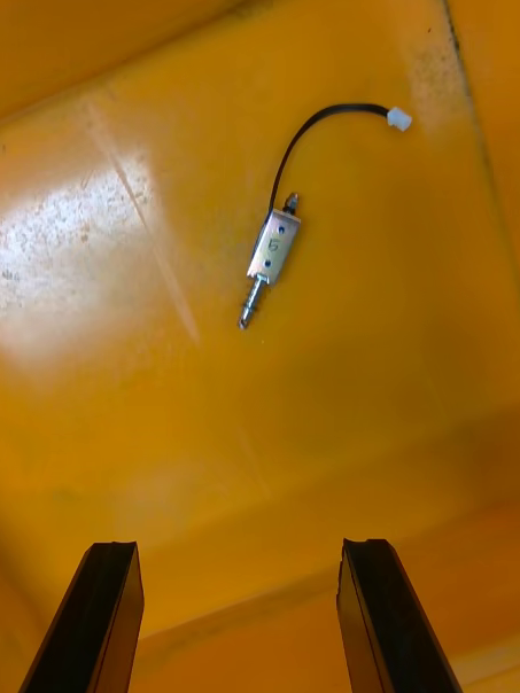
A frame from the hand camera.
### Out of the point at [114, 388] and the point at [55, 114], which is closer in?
the point at [55, 114]

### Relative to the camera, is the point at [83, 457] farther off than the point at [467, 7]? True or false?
true

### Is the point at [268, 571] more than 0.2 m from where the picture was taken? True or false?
true

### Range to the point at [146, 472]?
0.228 m

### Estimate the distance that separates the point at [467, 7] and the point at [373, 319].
0.132 m

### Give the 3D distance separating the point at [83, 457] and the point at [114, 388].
0.041 m

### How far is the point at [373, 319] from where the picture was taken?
0.217 m

